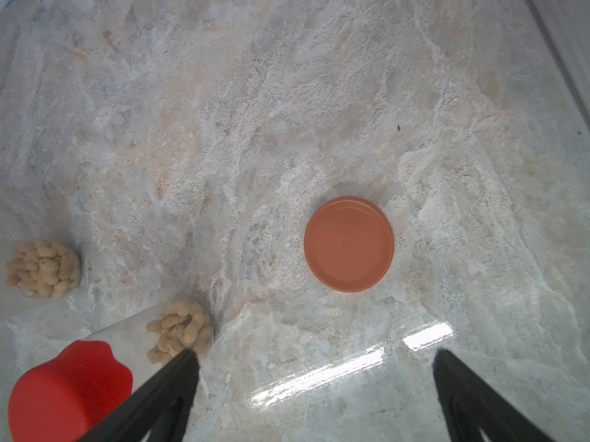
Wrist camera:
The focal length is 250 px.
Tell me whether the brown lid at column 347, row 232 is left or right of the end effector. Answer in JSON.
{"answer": "right"}
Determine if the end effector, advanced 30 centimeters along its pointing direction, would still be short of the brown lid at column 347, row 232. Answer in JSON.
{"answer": false}
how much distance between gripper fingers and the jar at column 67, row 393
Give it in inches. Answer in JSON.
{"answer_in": 6.5}
